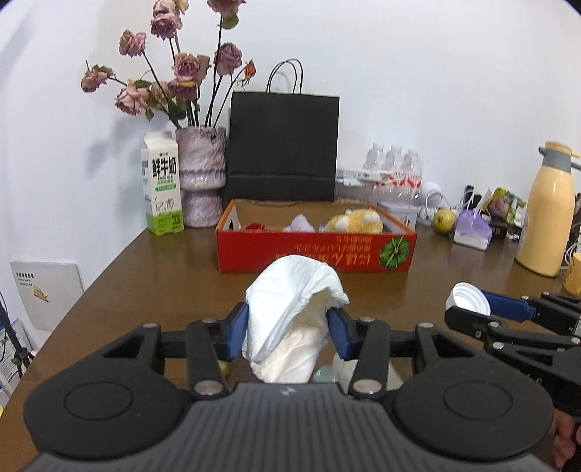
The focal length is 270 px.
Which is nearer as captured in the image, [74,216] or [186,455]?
[186,455]

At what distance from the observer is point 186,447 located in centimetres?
3.8

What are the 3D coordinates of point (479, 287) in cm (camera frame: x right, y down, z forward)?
(34.1, 8.1, 39.3)

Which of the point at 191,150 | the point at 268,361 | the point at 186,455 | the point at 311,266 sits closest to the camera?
the point at 186,455

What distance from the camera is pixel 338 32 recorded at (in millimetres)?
604

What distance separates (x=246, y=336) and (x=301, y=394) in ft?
0.245

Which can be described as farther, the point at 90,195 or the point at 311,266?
the point at 90,195

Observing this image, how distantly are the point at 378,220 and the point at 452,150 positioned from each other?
0.584 metres

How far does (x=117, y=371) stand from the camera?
0.057 m

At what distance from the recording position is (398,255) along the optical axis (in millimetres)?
434

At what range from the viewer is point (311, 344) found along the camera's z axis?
0.134 meters

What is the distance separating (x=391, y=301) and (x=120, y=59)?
2.966 ft

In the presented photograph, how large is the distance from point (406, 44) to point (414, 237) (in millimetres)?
668

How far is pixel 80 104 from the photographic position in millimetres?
560

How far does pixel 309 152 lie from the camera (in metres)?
0.610

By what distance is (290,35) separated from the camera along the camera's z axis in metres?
0.595

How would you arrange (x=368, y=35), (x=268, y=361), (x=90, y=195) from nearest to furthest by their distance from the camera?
(x=268, y=361) < (x=368, y=35) < (x=90, y=195)

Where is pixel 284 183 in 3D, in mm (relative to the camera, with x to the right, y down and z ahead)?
(-10, -136, 629)

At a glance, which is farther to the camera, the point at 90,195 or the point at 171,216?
the point at 90,195

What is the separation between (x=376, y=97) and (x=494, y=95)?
0.553 metres

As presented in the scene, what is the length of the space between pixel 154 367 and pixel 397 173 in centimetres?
78.3

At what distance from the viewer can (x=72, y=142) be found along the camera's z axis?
59.5 centimetres

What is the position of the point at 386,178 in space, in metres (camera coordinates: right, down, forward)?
(0.238, -0.156, 0.622)
